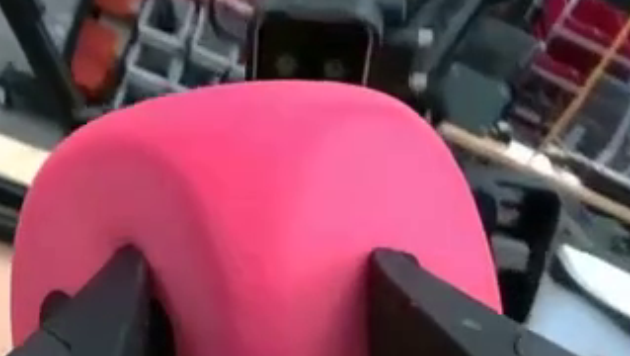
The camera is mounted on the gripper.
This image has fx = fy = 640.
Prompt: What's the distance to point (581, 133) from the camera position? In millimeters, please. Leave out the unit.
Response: 4502

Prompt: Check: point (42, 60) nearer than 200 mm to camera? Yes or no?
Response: No.

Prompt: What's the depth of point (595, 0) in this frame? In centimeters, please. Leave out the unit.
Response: 504.3

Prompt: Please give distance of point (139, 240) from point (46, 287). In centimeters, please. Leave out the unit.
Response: 3.2

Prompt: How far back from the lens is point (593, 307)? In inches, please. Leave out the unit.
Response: 80.3

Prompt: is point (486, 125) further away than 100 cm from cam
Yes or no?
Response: Yes.

